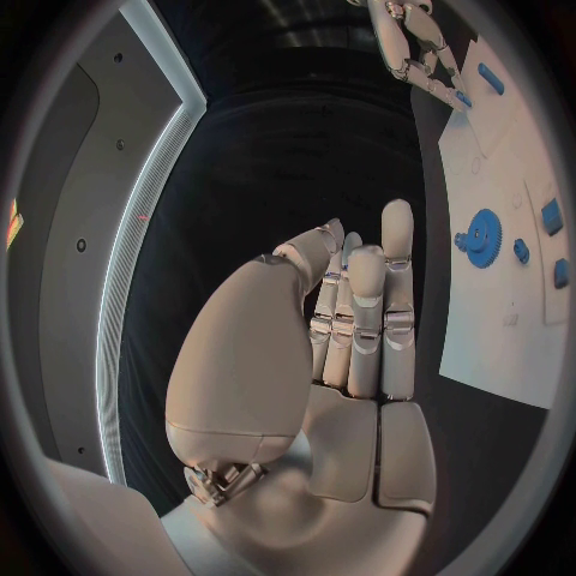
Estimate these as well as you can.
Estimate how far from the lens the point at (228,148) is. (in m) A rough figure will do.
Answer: 0.86
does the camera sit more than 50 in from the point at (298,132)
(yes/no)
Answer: no
